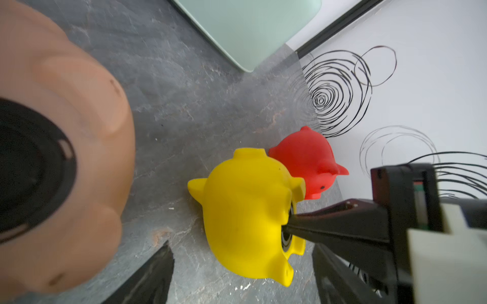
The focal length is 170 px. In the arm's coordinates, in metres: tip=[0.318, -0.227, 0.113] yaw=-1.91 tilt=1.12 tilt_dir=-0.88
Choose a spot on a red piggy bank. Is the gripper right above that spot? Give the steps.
Red piggy bank: pixel (303, 151)
Spot straight below the gripper: (160, 243)
Error right in the image ~ 0.184 m
Error up in the image ~ 0.125 m
Image right, in the arm's axes = (cos(yaw), sin(yaw)) = (cos(-1.91), sin(-1.91)) = (-0.333, -0.943)
Image up, in the arm's axes = (-sin(yaw), cos(yaw)) = (0.943, -0.333)
Move = error right * image right + error up * image up = 0.184 * (-0.333, -0.943) + 0.125 * (0.943, -0.333) = (0.057, -0.215) m
Goal = tip + move = (0.318, -0.227) + (0.057, -0.215) = (0.375, -0.442) m
Length of the move = sqrt(0.057**2 + (-0.215)**2) = 0.222 m
Lined up (within 0.02 m)? 0.222 >= 0.02, so no
